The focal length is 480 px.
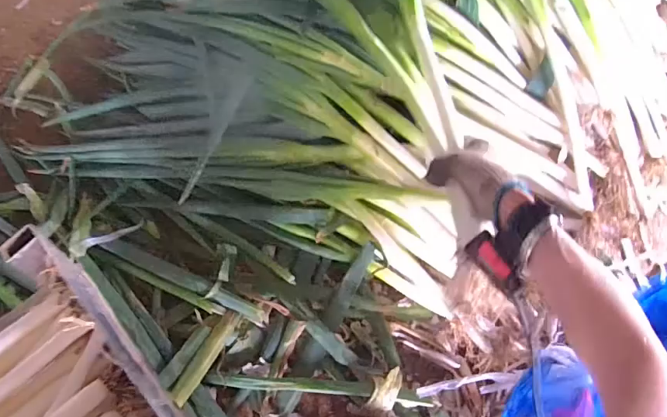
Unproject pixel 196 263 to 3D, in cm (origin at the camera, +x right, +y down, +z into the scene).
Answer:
(-24.2, 9.8, 81.8)

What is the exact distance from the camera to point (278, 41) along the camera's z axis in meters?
0.745

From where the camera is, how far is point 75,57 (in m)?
1.028

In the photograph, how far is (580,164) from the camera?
669mm

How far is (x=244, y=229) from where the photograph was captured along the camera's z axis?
85.5 centimetres

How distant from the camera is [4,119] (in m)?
0.945

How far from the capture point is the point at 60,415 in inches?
15.85

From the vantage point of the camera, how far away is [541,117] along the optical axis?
728 millimetres

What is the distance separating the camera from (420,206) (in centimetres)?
76.0

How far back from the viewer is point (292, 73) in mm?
740
